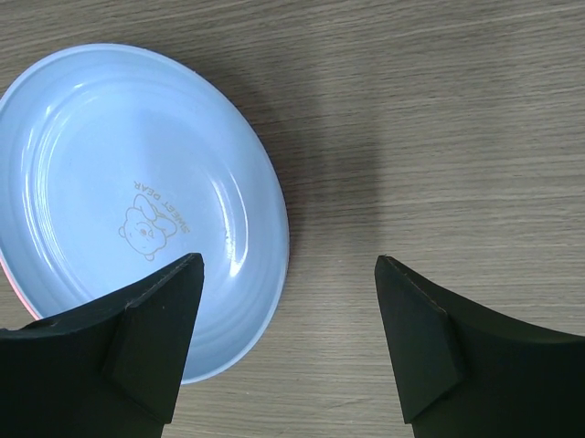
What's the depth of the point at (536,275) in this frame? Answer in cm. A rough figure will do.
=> 20
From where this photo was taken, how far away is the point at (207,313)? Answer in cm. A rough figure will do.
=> 23
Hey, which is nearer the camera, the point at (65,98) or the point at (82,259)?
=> point at (65,98)
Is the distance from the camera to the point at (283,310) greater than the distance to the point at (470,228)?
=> yes
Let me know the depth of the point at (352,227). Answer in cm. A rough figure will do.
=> 21
